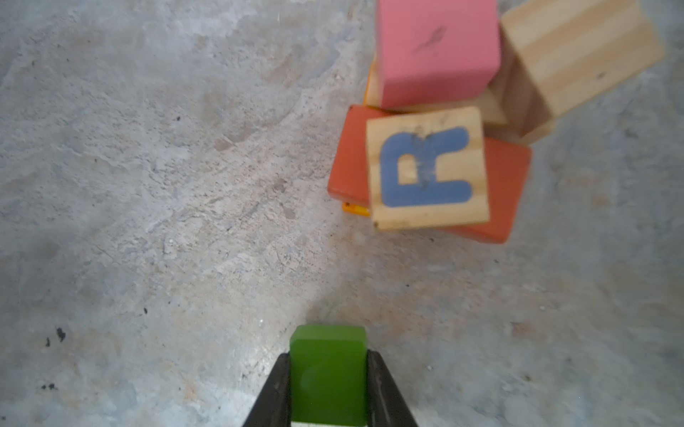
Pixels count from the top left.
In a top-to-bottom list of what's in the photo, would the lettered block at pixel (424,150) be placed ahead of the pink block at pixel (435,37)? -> no
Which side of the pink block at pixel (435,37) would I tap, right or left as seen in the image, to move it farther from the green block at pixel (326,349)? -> left
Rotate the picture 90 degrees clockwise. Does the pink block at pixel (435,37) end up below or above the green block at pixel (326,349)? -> below
